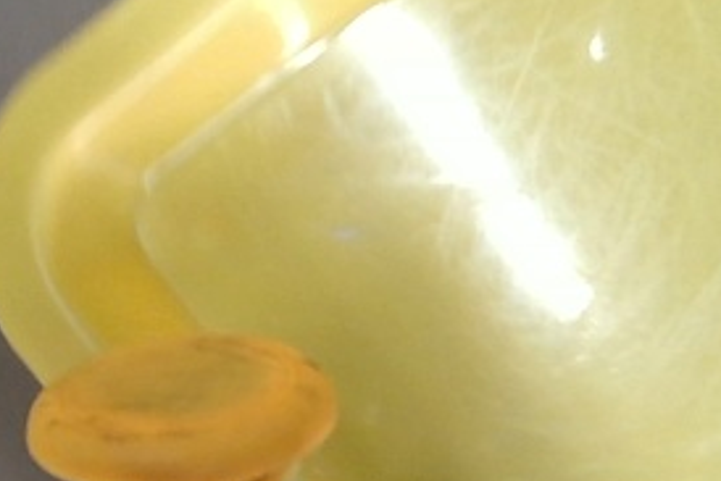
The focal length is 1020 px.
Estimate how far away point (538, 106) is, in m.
0.20
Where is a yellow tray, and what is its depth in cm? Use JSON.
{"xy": [640, 101], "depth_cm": 20.2}
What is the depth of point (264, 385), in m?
0.14
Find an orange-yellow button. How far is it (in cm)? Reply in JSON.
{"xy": [180, 429], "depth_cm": 12.8}
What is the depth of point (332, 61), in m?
0.20
